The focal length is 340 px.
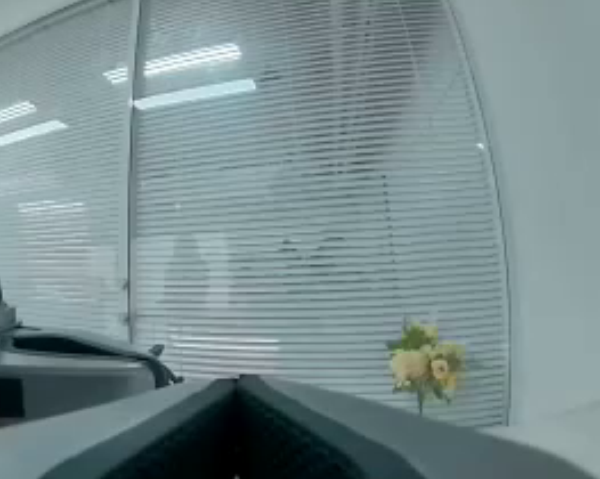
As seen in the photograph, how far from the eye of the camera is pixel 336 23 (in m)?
1.004

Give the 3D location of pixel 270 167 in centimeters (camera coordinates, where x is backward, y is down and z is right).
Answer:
(-99.2, -21.0, -8.4)

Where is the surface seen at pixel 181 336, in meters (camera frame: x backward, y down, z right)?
(-0.984, 0.297, -0.348)

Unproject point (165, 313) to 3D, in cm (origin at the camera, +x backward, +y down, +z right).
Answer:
(-99.2, 23.2, -40.2)

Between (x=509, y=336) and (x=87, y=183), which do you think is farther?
(x=87, y=183)

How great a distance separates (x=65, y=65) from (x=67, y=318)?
1011 millimetres

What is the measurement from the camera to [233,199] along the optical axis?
0.996 metres

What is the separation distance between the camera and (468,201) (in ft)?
3.072

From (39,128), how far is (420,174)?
1.389 m

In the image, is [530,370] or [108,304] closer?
[530,370]

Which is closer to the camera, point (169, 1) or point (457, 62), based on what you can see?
point (457, 62)

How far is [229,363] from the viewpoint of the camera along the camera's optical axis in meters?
0.966

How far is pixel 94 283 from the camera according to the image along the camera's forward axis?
1010mm

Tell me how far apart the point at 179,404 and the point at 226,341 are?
93.0 centimetres

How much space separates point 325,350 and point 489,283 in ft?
1.580

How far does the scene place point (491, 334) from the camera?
35.76 inches

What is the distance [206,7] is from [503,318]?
1378 mm

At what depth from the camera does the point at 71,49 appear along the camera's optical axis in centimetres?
109.9

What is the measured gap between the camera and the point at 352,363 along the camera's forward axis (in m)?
0.937

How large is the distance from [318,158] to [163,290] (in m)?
0.612

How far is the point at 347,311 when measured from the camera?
948mm
